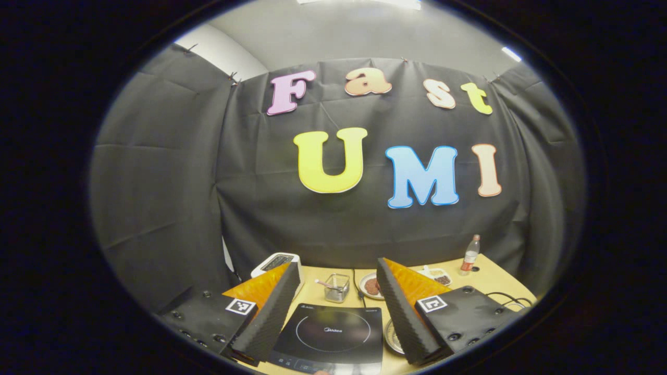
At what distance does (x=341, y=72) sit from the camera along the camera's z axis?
788 millimetres

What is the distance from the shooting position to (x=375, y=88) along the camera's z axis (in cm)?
75.0

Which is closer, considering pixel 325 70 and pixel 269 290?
pixel 269 290

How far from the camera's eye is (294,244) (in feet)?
2.693

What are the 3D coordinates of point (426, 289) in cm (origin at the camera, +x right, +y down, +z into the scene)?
(6.2, 7.6, 7.9)

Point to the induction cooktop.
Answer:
(333,333)

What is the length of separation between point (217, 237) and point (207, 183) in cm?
35.4

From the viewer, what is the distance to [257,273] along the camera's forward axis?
1.598 feet

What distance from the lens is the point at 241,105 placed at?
0.855 metres

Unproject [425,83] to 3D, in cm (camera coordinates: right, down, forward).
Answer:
(56.2, -73.0, 69.1)

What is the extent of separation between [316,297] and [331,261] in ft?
0.894

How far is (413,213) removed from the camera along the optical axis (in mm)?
693

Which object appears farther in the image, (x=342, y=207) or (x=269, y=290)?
(x=342, y=207)

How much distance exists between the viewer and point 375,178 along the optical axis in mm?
715

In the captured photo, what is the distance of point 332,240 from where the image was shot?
77.9 cm

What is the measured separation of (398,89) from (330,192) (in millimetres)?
746

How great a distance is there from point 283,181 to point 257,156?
22.6cm

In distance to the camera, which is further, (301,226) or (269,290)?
(301,226)
